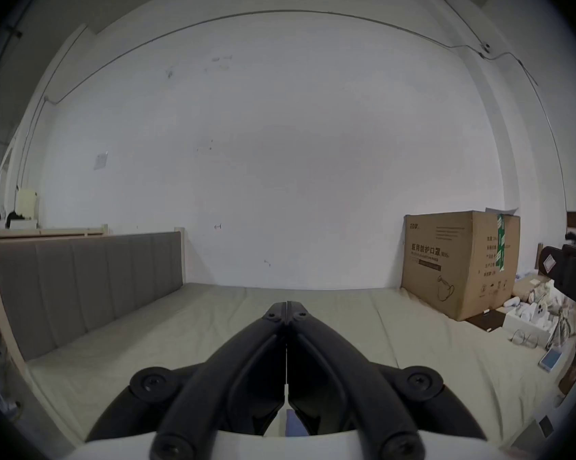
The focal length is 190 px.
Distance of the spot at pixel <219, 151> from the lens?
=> About 119.8 cm.
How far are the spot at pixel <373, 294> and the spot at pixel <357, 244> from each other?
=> Just about 33.7 cm.
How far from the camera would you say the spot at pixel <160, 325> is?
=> About 59.9 cm from the camera.
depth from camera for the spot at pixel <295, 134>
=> I'd say 118.8 cm.
